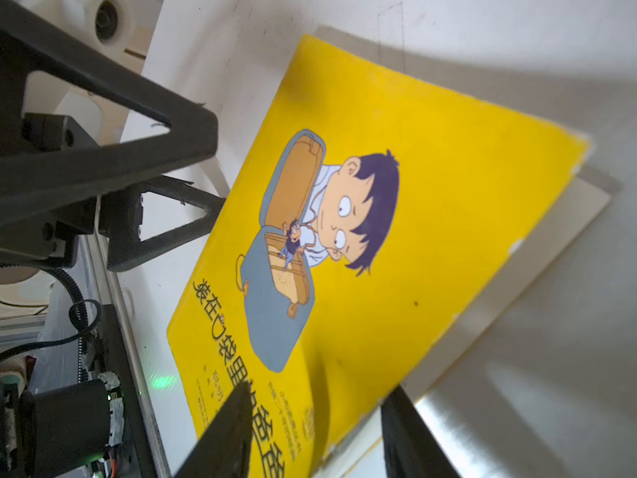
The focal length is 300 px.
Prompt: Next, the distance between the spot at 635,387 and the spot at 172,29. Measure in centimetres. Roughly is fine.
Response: about 37 centimetres

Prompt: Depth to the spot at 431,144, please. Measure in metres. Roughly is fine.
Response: about 0.10 metres

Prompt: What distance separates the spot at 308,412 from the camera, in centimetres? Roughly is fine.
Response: about 11 centimetres

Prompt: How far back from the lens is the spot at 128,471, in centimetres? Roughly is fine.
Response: about 25 centimetres

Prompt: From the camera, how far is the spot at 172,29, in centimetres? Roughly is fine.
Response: about 27 centimetres

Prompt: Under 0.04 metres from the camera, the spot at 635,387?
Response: no

